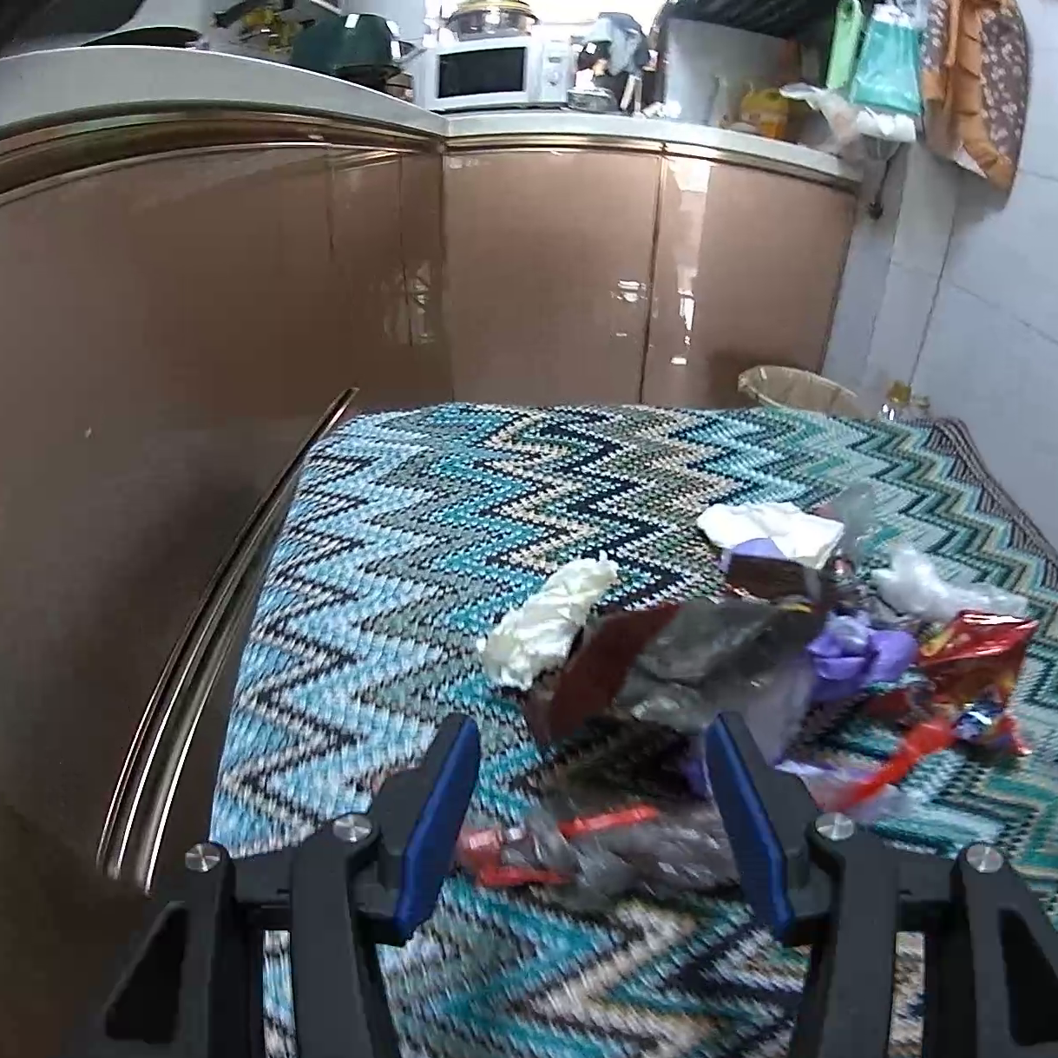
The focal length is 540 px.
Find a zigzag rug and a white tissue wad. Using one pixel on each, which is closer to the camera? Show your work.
Zigzag rug: pixel (425, 522), depth ≈ 30.7 cm
White tissue wad: pixel (531, 640), depth ≈ 21.4 cm
Comparison: 21.4 < 30.7
Closer to the camera: white tissue wad
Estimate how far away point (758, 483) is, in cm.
35.9
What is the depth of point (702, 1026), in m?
0.130
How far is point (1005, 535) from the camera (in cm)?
34.6
